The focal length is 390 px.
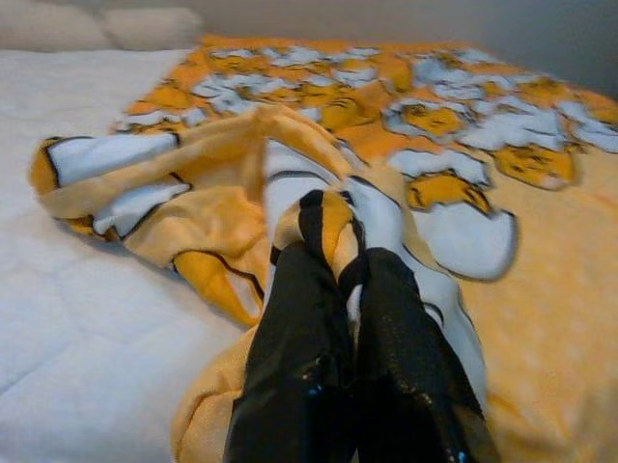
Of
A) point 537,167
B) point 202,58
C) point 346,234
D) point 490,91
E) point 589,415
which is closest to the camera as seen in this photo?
point 346,234

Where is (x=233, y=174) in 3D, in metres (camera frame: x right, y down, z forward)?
(-0.076, -0.053, 0.396)

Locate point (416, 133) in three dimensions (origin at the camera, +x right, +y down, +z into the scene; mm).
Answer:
(166, -142, 594)

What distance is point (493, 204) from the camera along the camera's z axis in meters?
0.43

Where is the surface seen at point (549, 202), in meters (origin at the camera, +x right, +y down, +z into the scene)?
(0.273, -0.028, 0.437)

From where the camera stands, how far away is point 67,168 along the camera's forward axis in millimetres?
352

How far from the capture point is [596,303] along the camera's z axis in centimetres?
32.2

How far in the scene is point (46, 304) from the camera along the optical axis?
328mm

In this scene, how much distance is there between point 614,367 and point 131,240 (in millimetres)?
401

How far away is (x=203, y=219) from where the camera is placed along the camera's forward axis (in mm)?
348

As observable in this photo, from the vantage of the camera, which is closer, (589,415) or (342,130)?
(589,415)

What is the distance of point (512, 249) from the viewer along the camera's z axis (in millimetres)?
373

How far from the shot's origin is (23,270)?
0.36 metres

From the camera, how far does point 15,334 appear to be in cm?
30.8

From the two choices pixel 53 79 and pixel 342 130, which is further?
pixel 53 79

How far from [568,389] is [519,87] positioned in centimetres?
71.9

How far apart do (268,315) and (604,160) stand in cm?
61.5

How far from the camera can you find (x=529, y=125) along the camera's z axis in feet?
2.02

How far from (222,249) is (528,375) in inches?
9.86

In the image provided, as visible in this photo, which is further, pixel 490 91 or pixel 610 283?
pixel 490 91

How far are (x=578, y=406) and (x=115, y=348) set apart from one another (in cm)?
33.1

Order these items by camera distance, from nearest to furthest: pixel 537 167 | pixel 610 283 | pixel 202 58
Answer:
1. pixel 610 283
2. pixel 537 167
3. pixel 202 58

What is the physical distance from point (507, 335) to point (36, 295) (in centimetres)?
38.9
